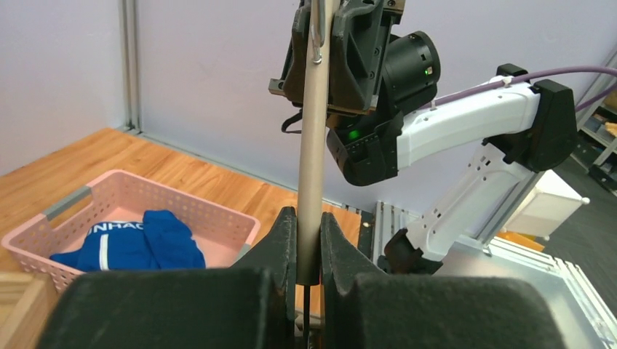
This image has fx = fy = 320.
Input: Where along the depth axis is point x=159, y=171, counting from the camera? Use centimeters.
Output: approximately 73 cm
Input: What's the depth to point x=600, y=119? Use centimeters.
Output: approximately 372 cm
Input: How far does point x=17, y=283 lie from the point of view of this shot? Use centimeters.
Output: approximately 40 cm
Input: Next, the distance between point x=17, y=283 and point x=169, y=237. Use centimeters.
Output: approximately 19 cm
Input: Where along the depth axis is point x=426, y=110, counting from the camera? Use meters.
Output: approximately 0.35 m
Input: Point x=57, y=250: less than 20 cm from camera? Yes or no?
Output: no
